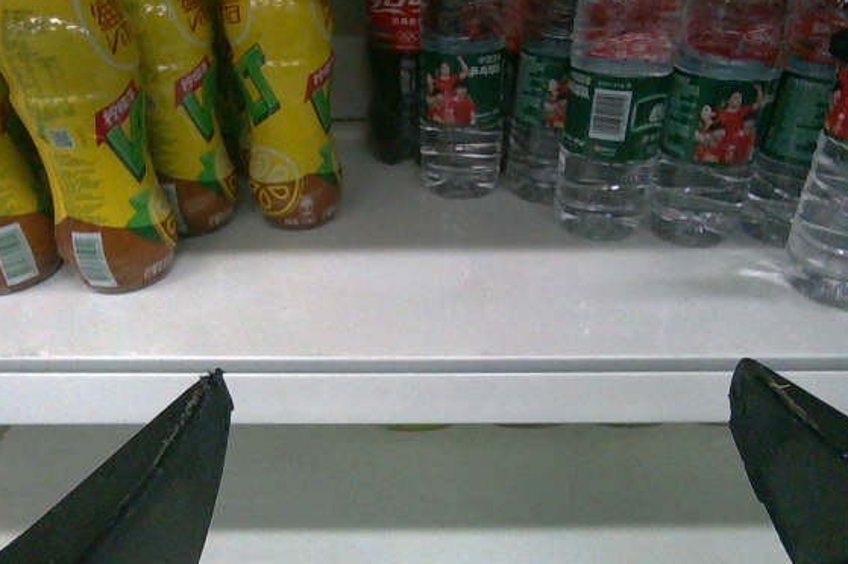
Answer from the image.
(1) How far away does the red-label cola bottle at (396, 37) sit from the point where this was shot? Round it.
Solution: 19 inches
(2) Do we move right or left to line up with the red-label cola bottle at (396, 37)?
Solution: left
